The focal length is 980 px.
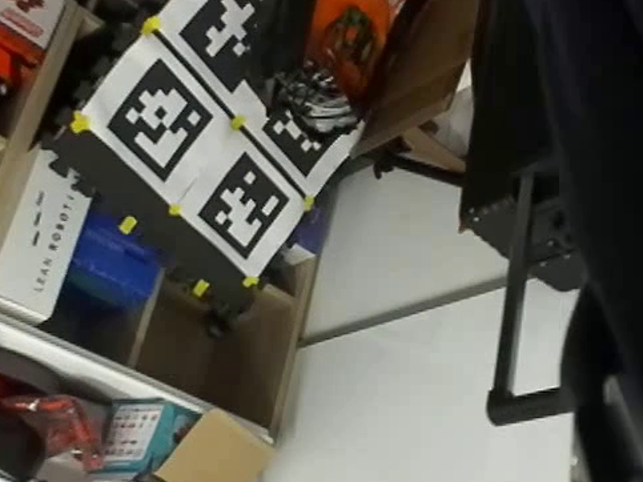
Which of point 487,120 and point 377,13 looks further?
point 377,13

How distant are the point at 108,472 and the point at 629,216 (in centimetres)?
191.2

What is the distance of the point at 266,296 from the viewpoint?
222.1 cm

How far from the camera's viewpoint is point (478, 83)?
1.53 m

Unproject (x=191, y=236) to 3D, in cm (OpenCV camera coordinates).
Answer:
(-24.9, -0.6, 199.2)

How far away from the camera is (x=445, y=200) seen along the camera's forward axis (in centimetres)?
202.9

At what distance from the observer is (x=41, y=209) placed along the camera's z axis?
5.927ft

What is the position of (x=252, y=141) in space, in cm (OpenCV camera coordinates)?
(-13.4, -19.9, 206.1)

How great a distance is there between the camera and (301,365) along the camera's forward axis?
218.1cm

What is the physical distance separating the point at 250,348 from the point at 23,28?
0.77m

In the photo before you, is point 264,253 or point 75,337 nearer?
point 75,337

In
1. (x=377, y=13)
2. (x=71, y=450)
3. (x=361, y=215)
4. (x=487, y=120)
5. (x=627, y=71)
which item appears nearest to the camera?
(x=627, y=71)

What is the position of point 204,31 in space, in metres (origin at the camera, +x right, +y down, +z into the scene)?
(-0.215, -0.398, 1.978)

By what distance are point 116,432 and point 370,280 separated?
0.60m

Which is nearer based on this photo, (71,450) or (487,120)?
(487,120)

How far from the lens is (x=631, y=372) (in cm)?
14.2

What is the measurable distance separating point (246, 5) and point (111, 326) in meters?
0.68

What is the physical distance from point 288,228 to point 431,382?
1.643 feet

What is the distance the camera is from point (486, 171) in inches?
54.39

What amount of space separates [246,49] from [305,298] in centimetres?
54.4

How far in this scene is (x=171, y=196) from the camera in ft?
6.45

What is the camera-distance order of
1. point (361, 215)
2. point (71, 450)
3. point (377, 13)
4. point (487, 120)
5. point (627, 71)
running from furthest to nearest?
point (361, 215)
point (71, 450)
point (377, 13)
point (487, 120)
point (627, 71)

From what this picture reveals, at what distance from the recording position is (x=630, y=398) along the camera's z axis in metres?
0.15
